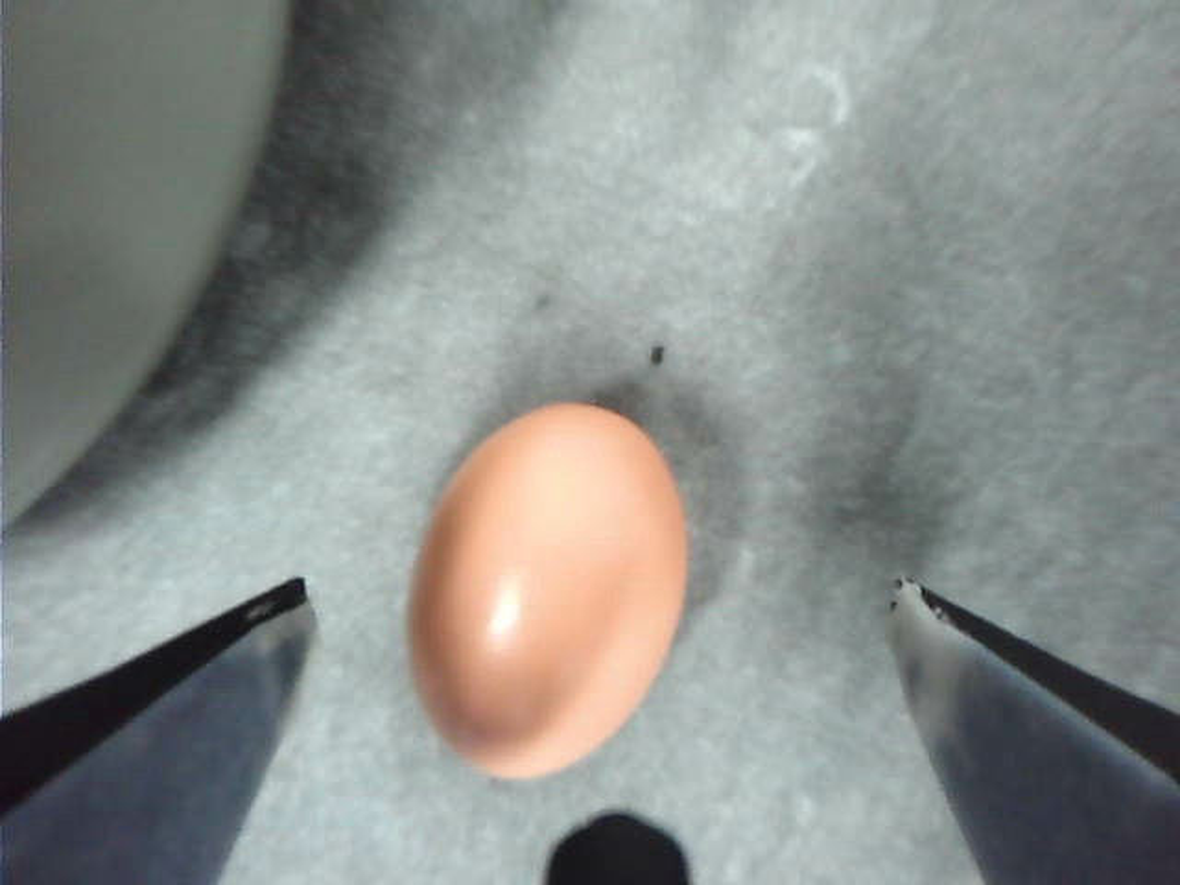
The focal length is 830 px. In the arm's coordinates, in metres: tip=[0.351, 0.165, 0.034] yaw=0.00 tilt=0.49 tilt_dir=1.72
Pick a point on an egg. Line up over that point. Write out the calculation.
Egg: pixel (550, 570)
Going straight down, the gripper lands at: (603, 600)
Error right in the picture ≈ -0.007 m
Error up in the picture ≈ 0.006 m
Picture right, in the arm's axes = (cos(yaw), sin(yaw)) = (cos(0.00), sin(0.00)) = (1.000, 0.000)
Picture up, in the arm's axes = (-sin(yaw), cos(yaw)) = (0.000, 1.000)
Move = error right · picture right + error up · picture up = -0.007 · (1.000, 0.000) + 0.006 · (0.000, 1.000) = (-0.007, 0.006) m
Target = tip + move = (0.351, 0.165) + (-0.007, 0.006) = (0.344, 0.171) m
Distance to move = √((-0.007)² + 0.006²) = 0.009 m
Lined up already (within 0.02 m)? 0.009 < 0.02, so yes
